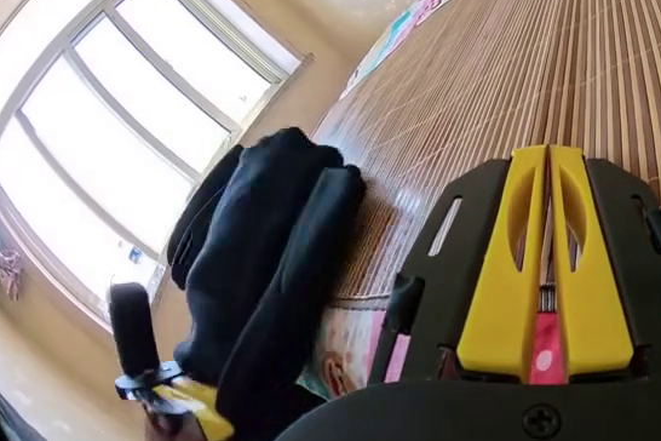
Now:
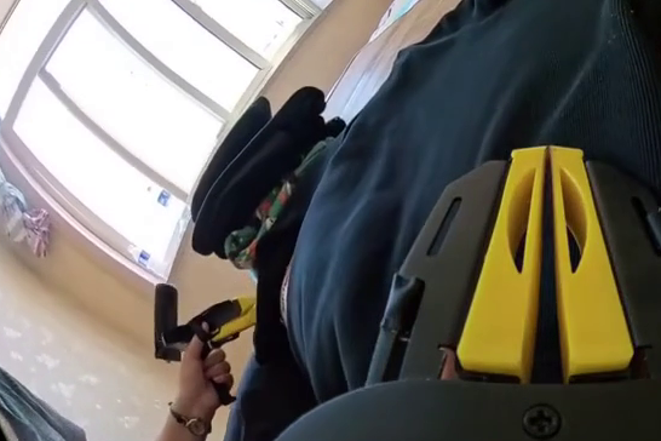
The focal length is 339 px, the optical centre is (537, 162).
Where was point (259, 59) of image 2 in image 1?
[229, 122]
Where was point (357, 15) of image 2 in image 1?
[324, 79]
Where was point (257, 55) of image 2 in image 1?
[226, 117]
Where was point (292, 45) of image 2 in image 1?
[261, 109]
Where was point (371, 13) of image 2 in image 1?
[336, 77]
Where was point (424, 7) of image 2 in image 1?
[392, 60]
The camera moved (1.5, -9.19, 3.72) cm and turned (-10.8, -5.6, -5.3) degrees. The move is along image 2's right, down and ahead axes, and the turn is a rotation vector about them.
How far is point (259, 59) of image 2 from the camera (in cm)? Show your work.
Same point in image 1: (229, 122)
Lens distortion: too large to triangulate
Depth ≈ 162.7 cm
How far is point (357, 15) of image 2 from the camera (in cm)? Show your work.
Same point in image 1: (324, 79)
Lens distortion: too large to triangulate
Depth ≈ 195.2 cm
